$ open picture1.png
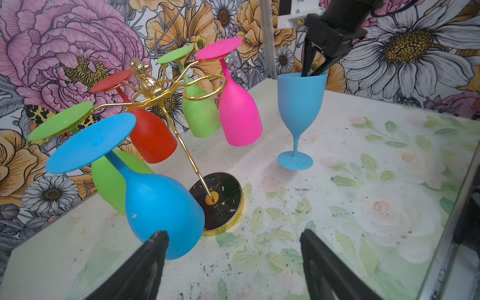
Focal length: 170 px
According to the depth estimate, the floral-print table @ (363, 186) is 37 cm from the camera.
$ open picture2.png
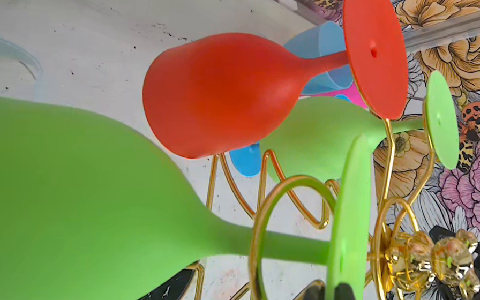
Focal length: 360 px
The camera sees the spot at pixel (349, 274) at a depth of 9 cm.
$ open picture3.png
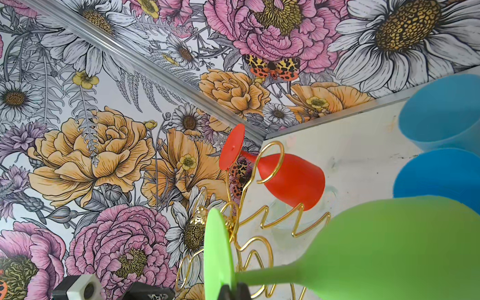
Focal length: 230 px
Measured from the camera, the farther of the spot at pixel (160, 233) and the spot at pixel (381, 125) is the spot at pixel (160, 233).
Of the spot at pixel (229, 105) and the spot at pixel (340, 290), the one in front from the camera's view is the spot at pixel (340, 290).
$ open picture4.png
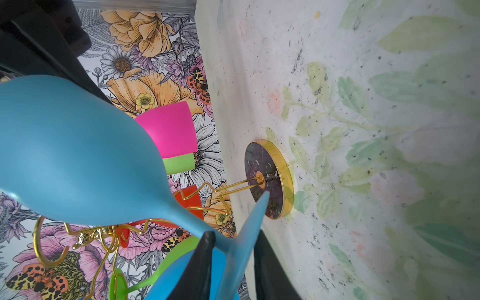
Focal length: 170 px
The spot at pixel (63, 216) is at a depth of 10 cm.
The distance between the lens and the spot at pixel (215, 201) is 72 cm.
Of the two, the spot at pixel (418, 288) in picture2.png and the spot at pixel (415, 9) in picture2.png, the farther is the spot at pixel (415, 9) in picture2.png.
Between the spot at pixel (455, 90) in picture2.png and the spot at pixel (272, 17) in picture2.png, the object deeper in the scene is the spot at pixel (455, 90) in picture2.png.
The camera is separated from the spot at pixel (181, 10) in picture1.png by 58 cm.
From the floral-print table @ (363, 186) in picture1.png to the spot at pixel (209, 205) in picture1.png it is 35 cm.
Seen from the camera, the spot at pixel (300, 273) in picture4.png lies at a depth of 32 cm.
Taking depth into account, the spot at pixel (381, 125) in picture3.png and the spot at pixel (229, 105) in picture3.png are 54 cm apart.
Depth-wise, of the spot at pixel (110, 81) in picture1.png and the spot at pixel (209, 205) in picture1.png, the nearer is the spot at pixel (110, 81) in picture1.png.
